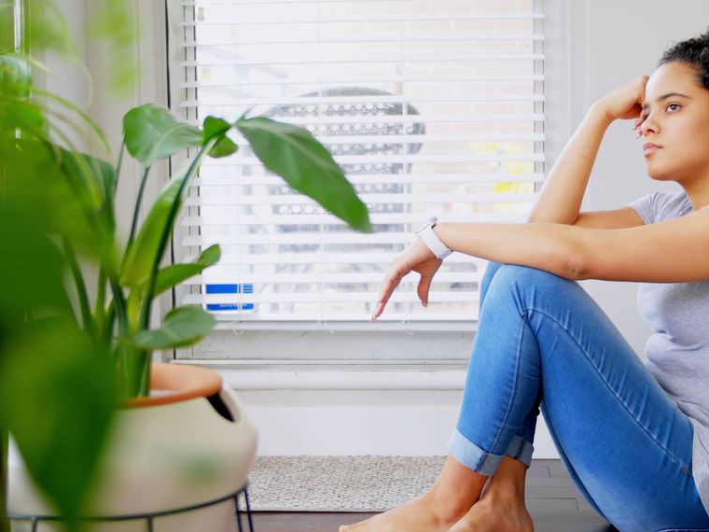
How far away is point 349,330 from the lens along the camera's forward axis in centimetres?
275

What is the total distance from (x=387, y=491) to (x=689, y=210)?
3.23ft

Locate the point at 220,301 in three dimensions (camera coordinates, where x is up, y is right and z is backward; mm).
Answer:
(-109, -406, -2735)

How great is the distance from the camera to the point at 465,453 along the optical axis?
5.26ft

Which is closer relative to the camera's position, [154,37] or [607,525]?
[607,525]

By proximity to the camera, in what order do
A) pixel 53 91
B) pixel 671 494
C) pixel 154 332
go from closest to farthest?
pixel 154 332 → pixel 671 494 → pixel 53 91

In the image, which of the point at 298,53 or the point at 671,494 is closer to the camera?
the point at 671,494

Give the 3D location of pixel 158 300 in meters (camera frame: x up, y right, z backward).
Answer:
(-0.10, -0.58, -2.69)

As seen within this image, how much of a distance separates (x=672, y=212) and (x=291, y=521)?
1071 mm

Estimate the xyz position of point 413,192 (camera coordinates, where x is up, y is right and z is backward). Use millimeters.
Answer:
(220, 178, -2674)

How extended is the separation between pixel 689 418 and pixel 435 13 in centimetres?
154

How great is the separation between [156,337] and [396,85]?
202 cm

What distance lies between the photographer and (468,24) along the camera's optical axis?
2.62 meters

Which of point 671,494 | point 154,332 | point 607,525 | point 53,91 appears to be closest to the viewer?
point 154,332

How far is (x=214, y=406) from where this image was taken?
3.18ft

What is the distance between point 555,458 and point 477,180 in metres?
0.83

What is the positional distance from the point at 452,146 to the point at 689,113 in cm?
115

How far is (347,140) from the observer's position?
2641mm

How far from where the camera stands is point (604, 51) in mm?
2408

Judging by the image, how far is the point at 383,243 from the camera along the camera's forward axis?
2.67 meters

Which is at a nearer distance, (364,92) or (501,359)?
(501,359)

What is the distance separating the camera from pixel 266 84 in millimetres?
2673

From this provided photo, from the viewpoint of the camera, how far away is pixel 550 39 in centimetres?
261
